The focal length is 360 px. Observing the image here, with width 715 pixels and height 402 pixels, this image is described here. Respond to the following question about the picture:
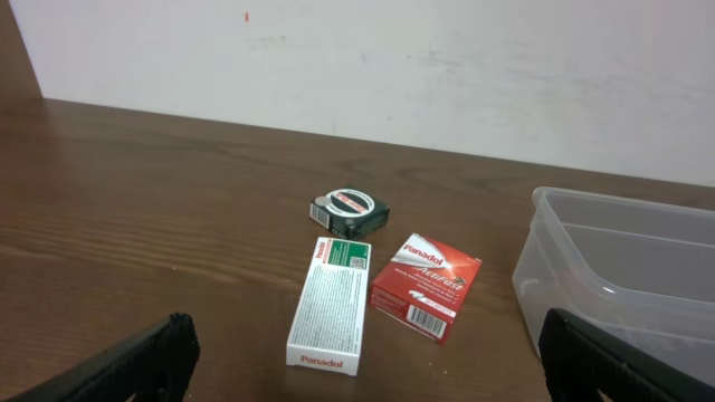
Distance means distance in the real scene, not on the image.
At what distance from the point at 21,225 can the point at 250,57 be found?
13.88 inches

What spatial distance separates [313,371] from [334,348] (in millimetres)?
26

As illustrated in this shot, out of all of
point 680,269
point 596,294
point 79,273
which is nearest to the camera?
point 596,294

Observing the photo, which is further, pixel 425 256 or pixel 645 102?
pixel 645 102

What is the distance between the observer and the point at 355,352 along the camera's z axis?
0.244m

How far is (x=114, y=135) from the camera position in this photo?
20.52 inches

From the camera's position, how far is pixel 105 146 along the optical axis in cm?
49.0

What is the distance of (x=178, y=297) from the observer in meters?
0.293

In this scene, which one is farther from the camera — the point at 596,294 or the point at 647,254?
the point at 647,254

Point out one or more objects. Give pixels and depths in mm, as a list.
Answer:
- white panadol box [333,302]: 279 mm

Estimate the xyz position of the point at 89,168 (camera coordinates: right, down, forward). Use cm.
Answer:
(-33.2, -4.2, 44.0)

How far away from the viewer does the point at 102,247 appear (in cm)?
33.0

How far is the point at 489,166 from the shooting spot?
57.9cm

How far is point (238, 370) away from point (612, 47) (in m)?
0.616

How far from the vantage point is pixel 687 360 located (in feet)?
0.769

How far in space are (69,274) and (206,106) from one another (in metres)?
0.365

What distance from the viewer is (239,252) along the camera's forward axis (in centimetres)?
34.6

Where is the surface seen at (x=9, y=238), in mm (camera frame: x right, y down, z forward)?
(-318, 33, 326)
